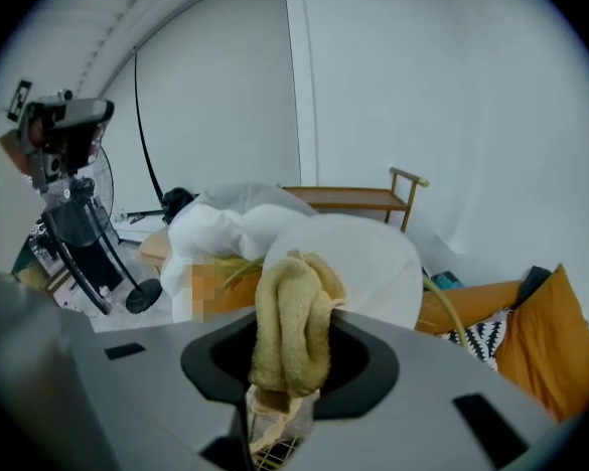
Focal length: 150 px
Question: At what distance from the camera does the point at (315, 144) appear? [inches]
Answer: approximately 31.4 in

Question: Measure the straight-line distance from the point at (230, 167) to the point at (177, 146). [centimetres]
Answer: approximately 64.9 cm

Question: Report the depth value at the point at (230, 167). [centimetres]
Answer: approximately 116.2 cm

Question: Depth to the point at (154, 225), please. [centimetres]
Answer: approximately 153.7 cm

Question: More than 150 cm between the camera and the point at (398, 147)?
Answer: no

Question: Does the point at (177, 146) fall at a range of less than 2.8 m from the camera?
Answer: yes

